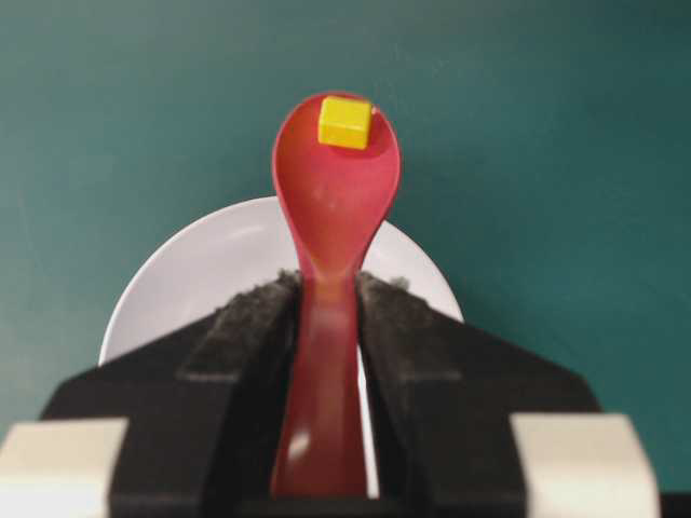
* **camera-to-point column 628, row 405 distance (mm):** 344
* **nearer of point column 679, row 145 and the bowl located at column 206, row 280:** bowl located at column 206, row 280
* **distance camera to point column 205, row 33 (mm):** 428
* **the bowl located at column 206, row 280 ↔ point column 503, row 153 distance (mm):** 182
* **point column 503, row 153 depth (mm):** 395
